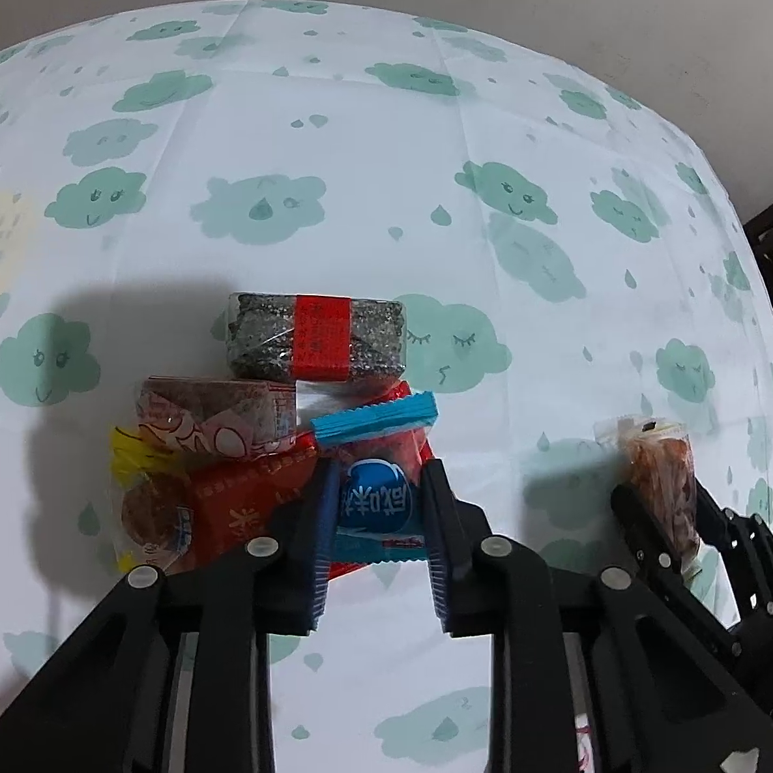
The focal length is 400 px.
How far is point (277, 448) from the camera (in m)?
0.120
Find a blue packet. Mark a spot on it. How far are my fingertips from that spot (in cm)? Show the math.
Where the fingertips would meet: at (380, 473), depth ≈ 13.1 cm
Blue packet: at (377, 444), depth ≈ 12.1 cm
Ahead = object depth − fingertip depth = 12.1 − 13.1 = -1.0 cm
Right of the fingertips ≈ -0.1 cm
Down from the fingertips ≈ -1.2 cm
Straight-line distance = √(ahead² + right² + down²) = √((-1.0)² + (-0.1)² + (-1.2)²) = 1.6 cm
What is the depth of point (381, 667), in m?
0.131
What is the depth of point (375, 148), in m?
0.207
